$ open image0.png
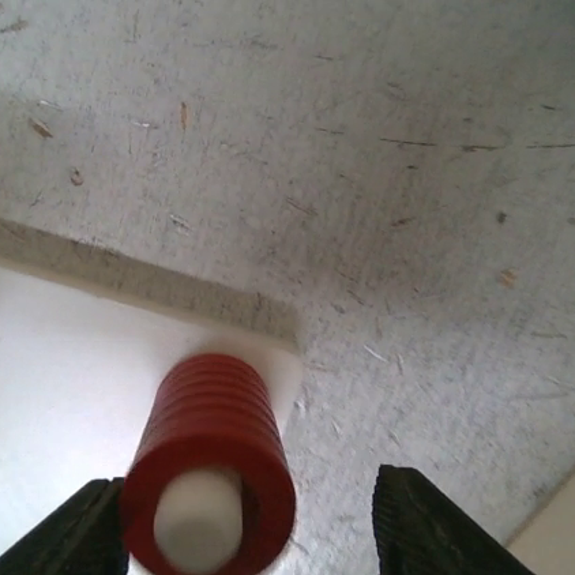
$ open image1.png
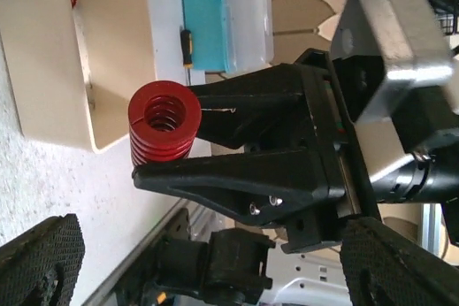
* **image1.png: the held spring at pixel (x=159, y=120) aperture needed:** 2.6 cm
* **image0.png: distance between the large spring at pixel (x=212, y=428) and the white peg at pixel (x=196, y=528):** 1.5 cm
